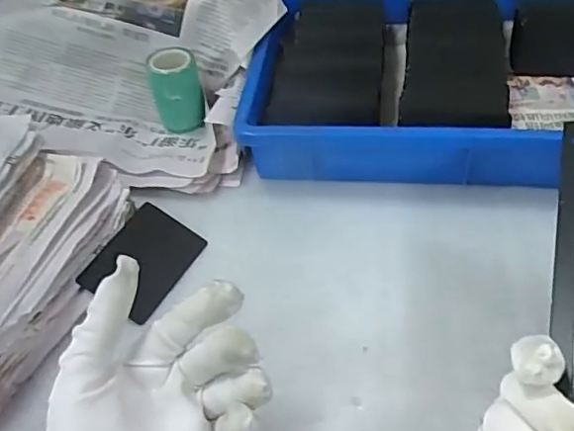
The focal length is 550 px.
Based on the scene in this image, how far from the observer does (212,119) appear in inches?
18.74

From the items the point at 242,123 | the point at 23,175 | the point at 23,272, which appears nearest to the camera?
the point at 23,272

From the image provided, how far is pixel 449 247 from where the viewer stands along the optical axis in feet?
1.345

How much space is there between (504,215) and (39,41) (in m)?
0.434

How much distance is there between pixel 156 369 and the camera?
11.22 inches

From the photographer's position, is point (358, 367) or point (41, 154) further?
point (41, 154)

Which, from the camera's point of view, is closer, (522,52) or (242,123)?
(242,123)

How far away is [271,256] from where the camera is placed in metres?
0.414

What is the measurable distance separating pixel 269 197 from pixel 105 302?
0.201 meters

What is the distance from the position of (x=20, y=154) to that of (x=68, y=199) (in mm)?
48

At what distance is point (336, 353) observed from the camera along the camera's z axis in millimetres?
362

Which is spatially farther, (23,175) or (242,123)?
(242,123)

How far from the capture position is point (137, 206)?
42.6 cm

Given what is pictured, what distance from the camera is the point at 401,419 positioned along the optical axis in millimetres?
331

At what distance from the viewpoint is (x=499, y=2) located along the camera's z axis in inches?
21.67

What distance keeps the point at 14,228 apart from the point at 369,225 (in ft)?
0.829

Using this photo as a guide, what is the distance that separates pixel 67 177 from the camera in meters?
0.402

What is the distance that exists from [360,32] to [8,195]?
0.341 metres

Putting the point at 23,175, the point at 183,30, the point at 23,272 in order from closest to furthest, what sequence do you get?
the point at 23,272
the point at 23,175
the point at 183,30

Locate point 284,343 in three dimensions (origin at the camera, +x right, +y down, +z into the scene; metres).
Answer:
(-0.002, 0.085, 0.367)

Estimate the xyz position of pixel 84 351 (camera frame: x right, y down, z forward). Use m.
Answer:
(-0.097, 0.065, 0.265)

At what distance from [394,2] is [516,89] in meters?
0.150

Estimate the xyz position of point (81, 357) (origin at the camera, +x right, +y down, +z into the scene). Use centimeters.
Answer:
(-9.8, 6.8, 26.4)
